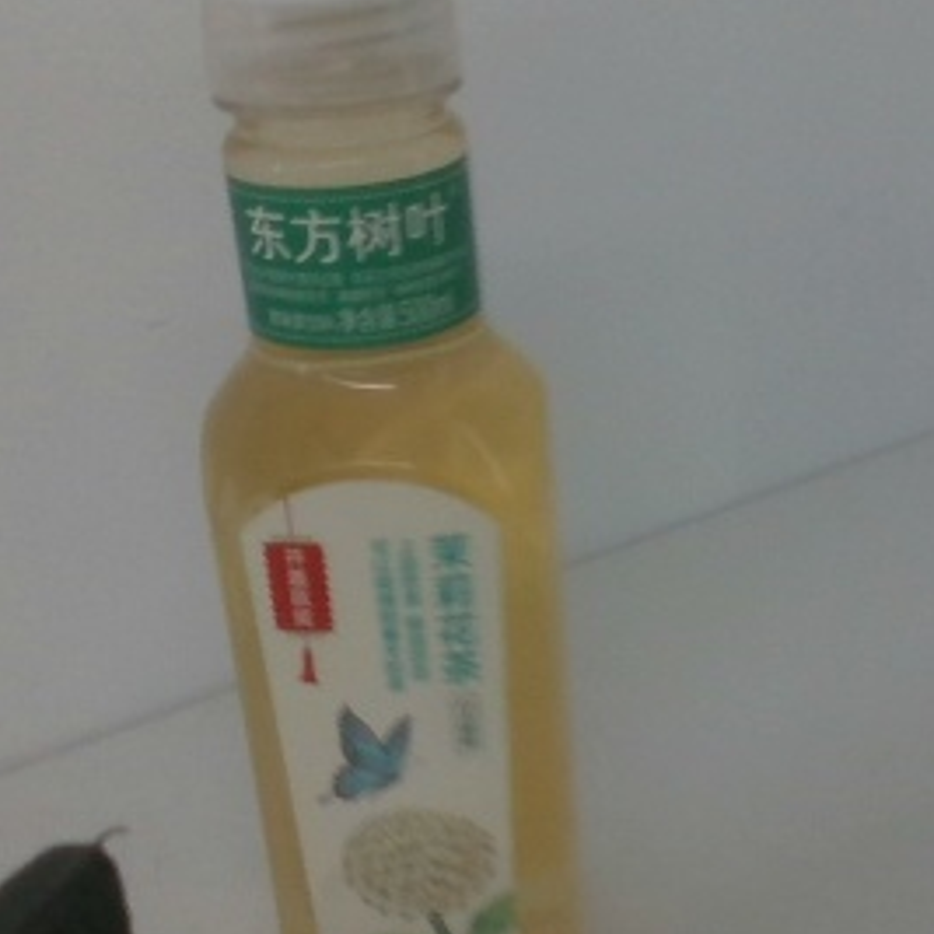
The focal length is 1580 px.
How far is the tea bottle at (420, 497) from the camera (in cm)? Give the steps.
Physical size ≈ 5.8 cm
Edges: (209, 515), (551, 487)
Size in pixels = √((551 - 209)² + (515 - 487)²) = 343 px
Distance = focal length × physical size / size in pixels = 1580 × 5.8 / 343 = 26.7 cm
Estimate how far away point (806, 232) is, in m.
0.521
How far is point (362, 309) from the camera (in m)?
0.251
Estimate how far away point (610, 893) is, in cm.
37.3
